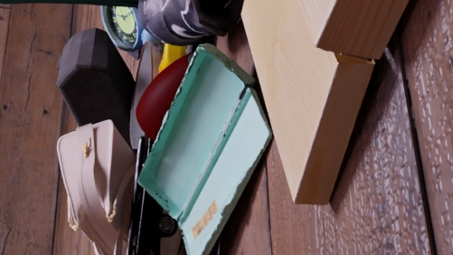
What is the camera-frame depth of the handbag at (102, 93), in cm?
127.9
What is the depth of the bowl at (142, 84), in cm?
110.3
